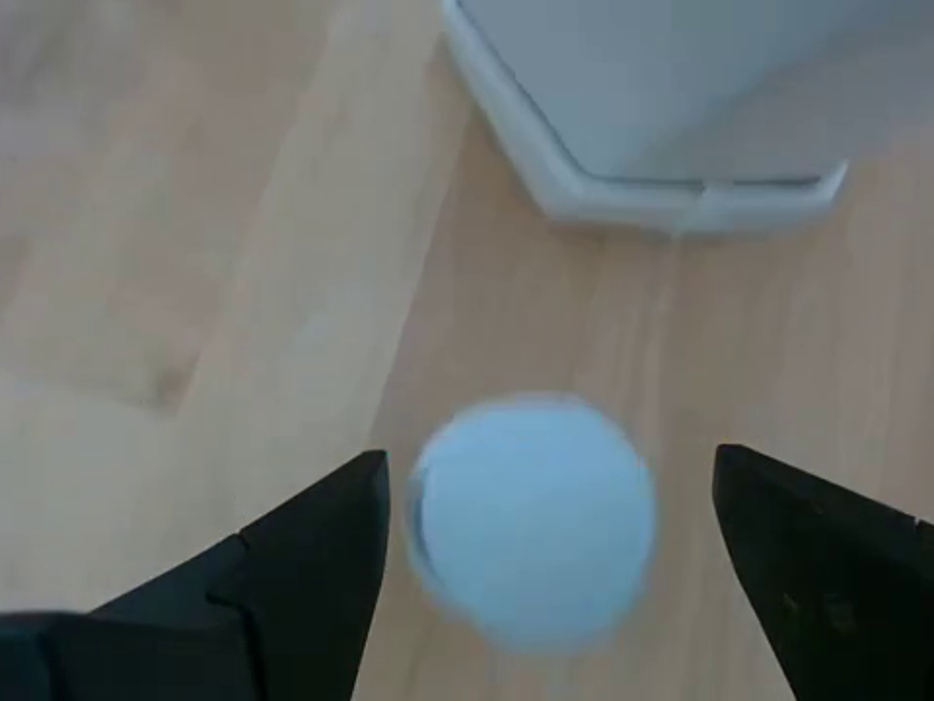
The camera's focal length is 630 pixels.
the white pill bottle seen at (x=532, y=524) fingertip range	21 millimeters
